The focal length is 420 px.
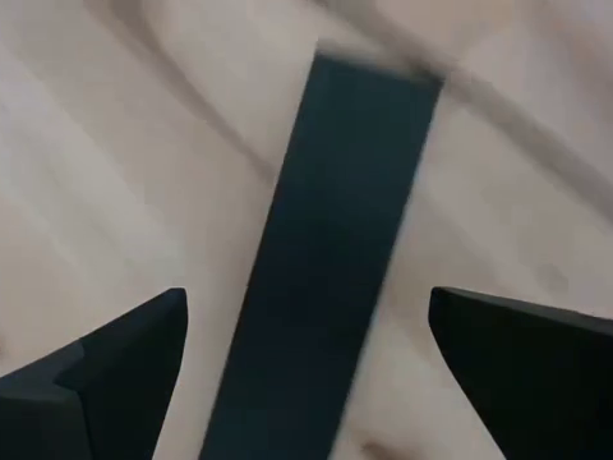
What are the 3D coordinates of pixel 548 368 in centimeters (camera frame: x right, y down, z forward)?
(4.0, 2.3, 7.2)

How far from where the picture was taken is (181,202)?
0.549ft

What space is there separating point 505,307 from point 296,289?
8.9 cm

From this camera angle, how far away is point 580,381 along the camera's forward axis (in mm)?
66

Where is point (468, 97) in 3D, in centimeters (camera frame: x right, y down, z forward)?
(6.3, -5.2, 16.9)

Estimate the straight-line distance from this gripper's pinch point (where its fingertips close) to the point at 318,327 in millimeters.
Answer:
61

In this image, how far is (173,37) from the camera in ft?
0.551

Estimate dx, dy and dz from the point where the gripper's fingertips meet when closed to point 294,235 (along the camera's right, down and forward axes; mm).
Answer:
(-6, -17, 57)

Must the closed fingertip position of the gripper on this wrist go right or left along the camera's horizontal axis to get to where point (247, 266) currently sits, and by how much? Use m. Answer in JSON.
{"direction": "left", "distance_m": 0.025}

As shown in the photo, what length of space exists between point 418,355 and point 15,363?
0.170 m

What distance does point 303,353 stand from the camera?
0.167 meters

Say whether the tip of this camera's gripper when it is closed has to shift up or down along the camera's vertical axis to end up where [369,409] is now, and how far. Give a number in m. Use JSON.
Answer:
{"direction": "down", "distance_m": 0.053}

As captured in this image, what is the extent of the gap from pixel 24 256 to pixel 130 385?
134 mm

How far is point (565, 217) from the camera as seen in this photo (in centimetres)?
17.0

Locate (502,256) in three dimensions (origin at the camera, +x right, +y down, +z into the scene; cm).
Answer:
(7.6, 1.0, 16.9)

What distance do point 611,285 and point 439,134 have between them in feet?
0.288

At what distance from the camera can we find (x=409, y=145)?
0.168 m

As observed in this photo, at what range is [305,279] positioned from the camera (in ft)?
0.548

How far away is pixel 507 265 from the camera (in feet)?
0.555

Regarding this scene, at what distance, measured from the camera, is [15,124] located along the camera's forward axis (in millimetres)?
167

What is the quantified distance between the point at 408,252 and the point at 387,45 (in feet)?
0.273

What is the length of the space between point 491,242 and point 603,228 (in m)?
0.043
